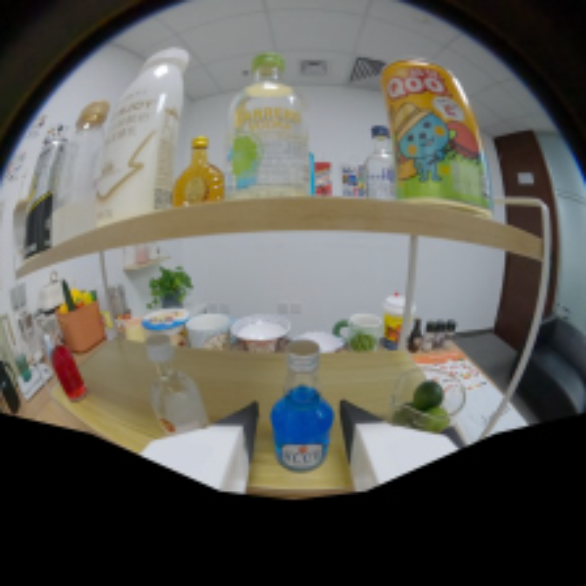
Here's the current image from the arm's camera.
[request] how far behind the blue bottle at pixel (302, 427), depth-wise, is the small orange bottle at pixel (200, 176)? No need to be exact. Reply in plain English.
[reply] About 7 centimetres.
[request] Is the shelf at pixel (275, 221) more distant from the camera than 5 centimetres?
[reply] yep
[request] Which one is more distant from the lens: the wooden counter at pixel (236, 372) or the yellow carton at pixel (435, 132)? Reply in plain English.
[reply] The wooden counter is the more distant one.
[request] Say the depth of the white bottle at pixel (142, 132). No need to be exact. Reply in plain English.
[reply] It's roughly 8 centimetres from the lens.
